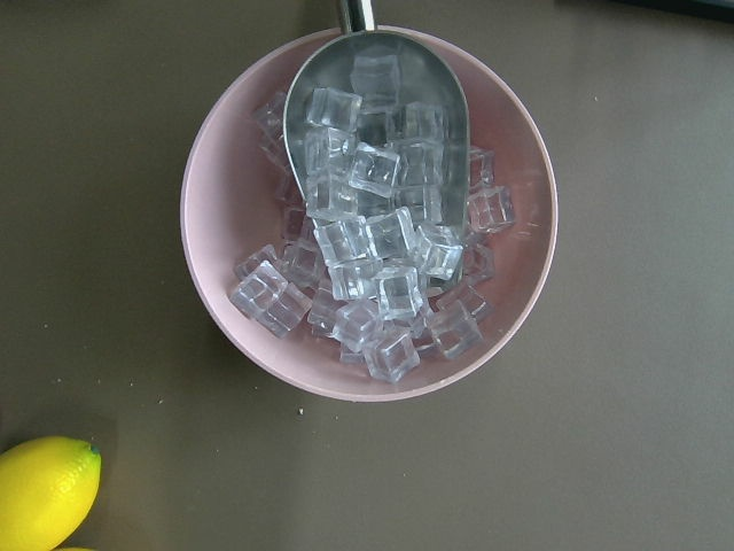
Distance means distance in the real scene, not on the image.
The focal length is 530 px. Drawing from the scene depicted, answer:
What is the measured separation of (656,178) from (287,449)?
32.4cm

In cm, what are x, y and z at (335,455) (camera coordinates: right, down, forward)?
(-2.3, 12.7, 37.1)

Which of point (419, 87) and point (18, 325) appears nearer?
point (419, 87)

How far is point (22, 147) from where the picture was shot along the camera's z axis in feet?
1.248

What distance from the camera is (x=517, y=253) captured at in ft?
1.025

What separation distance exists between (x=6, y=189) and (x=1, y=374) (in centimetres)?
13.2

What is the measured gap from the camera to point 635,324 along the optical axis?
37.4 cm

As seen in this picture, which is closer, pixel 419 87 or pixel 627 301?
pixel 419 87

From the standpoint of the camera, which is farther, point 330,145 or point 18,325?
point 18,325

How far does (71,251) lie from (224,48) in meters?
0.182

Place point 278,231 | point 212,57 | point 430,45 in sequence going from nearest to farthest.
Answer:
point 430,45
point 278,231
point 212,57

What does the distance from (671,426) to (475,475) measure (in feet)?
0.465

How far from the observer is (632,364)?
0.373 metres

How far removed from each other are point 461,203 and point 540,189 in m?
0.045

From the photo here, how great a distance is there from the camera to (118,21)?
0.384 metres

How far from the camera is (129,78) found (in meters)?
0.382

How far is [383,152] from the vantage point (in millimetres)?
288

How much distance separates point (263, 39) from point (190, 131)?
8.5cm

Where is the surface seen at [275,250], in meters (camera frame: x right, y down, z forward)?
(-0.062, -0.015, 0.353)

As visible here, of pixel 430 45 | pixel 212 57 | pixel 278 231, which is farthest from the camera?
pixel 212 57

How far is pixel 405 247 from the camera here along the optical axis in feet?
0.924

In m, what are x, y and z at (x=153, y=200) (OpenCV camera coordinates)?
(-0.154, -0.052, 0.379)

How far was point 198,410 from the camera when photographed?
373mm
